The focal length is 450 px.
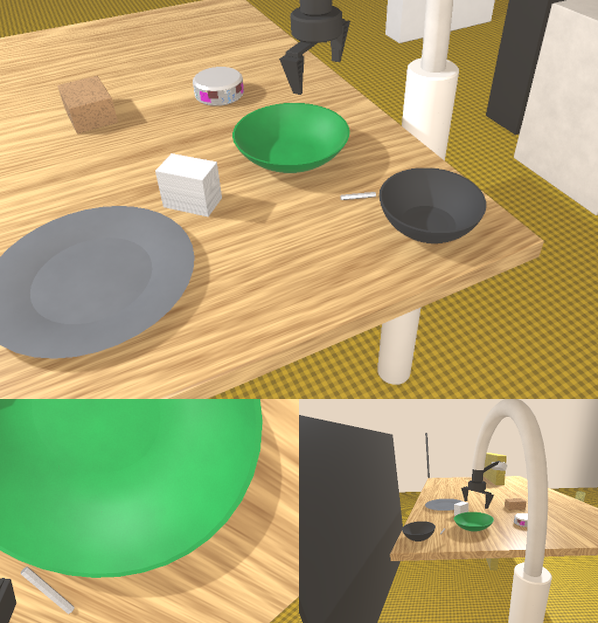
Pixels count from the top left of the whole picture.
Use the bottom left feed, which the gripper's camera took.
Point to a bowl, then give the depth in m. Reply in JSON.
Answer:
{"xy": [83, 422], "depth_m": 0.249}

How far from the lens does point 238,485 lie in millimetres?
227

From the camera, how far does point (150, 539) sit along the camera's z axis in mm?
260

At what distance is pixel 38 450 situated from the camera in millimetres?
258

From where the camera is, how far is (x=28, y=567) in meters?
0.310

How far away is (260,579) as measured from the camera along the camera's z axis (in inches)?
12.22

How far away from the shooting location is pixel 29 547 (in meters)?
0.256

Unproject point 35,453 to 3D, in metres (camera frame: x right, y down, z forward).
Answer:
(-0.065, -0.033, 0.259)

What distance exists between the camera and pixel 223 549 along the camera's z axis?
0.977 feet

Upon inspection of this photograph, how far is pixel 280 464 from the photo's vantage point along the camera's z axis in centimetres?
26.3
